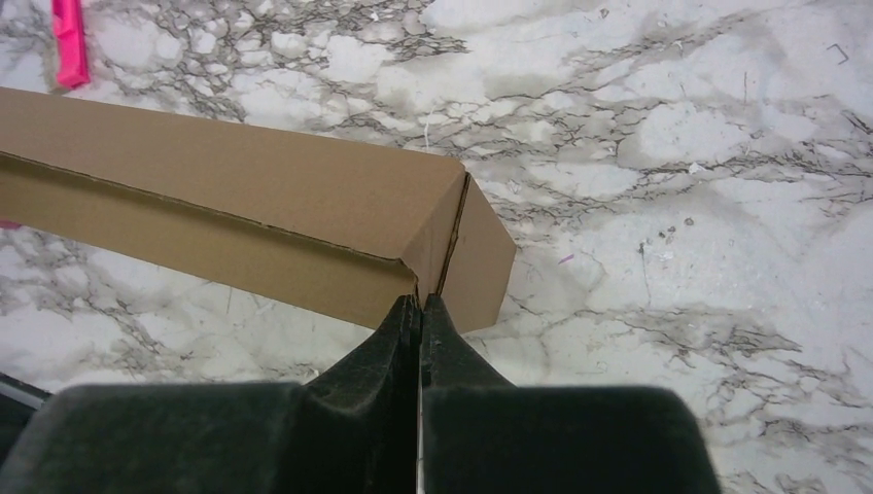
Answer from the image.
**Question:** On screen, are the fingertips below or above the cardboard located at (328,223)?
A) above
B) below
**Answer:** B

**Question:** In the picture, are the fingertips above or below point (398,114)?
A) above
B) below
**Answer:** B

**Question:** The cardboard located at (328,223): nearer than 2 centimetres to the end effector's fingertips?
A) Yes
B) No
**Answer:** B

